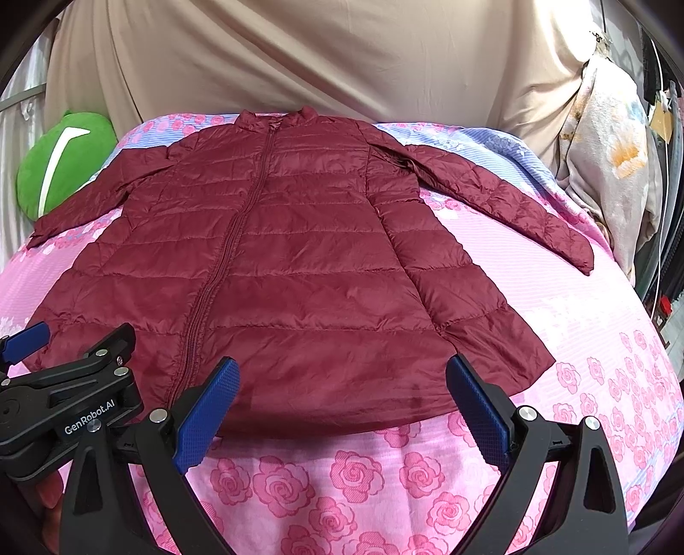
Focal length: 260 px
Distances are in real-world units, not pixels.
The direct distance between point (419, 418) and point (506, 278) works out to 9.8 in.
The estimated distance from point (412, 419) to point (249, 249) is 9.1 in.
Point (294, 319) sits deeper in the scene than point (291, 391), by 1.8 in.
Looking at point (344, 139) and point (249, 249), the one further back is point (344, 139).
